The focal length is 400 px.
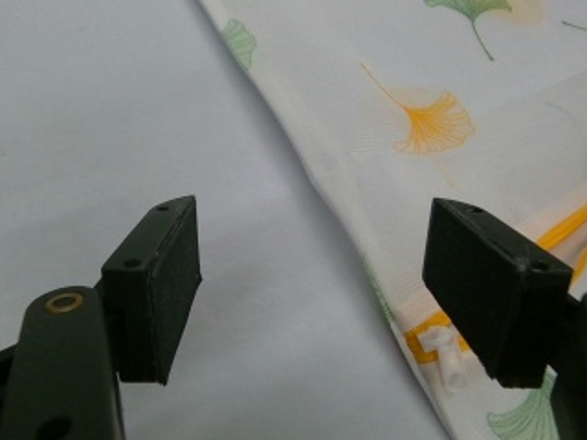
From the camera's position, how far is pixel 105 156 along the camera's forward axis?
155 mm

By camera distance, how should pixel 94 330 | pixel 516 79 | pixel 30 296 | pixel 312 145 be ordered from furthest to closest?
1. pixel 516 79
2. pixel 312 145
3. pixel 30 296
4. pixel 94 330

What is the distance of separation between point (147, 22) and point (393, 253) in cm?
15.5

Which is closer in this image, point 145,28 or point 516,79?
point 145,28

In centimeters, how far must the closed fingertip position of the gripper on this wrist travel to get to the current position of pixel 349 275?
5.4

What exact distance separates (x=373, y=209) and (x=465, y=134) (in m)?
0.070

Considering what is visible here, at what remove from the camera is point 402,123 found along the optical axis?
19.5 cm

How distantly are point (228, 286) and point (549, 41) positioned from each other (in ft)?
0.796

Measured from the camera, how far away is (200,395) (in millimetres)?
132

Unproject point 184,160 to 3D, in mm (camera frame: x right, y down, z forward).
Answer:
(-45, -24, 161)

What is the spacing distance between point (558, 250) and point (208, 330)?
0.160 meters

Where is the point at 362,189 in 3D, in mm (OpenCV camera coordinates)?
(30, -13, 175)

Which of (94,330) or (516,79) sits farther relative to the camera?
(516,79)

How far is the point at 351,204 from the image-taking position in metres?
0.171

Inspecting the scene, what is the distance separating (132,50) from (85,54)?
20 millimetres

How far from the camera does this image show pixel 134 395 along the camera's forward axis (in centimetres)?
12.8

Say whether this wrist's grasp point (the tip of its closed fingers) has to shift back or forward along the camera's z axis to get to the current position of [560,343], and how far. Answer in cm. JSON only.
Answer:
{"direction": "back", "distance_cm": 3.9}

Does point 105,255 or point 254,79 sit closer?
point 105,255

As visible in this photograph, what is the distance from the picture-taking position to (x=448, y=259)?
0.313 feet

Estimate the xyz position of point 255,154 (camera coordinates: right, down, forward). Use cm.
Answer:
(-1.6, -2.8, 16.9)

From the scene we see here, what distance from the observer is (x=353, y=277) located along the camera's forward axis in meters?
0.159

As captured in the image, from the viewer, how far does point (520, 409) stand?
0.145 m

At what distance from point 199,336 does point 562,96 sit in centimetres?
23.2

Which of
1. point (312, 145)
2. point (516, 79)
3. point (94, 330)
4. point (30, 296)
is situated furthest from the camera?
point (516, 79)

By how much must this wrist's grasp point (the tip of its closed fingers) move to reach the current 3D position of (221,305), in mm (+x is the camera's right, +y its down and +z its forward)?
(-31, 29, 32)

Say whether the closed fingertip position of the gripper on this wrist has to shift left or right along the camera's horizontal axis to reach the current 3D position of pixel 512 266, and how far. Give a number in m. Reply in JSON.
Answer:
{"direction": "right", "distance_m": 0.035}

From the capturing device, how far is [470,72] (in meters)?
0.219
